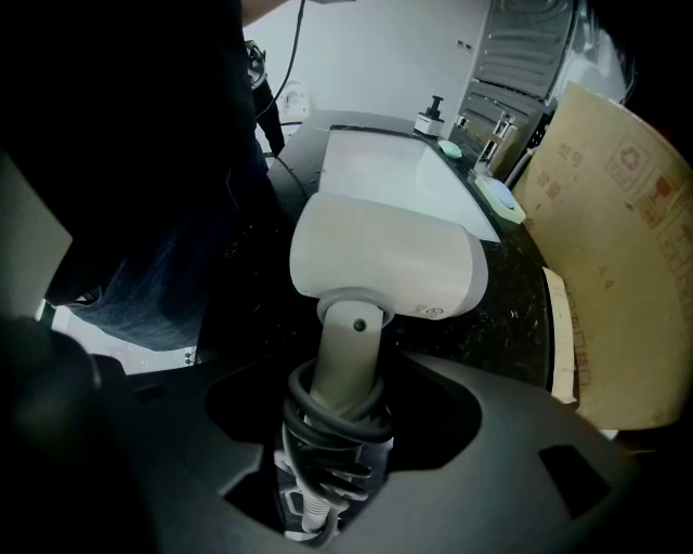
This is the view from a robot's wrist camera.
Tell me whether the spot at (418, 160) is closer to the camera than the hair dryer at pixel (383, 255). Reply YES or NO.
NO
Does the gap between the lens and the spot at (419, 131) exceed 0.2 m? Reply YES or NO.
YES
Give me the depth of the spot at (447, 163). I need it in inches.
That's 12.4 in.
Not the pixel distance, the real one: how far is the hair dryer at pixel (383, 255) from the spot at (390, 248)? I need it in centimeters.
Straight line: 0.5 cm.
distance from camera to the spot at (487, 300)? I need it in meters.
0.132 m, roughly.
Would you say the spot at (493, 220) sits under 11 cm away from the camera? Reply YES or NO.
NO
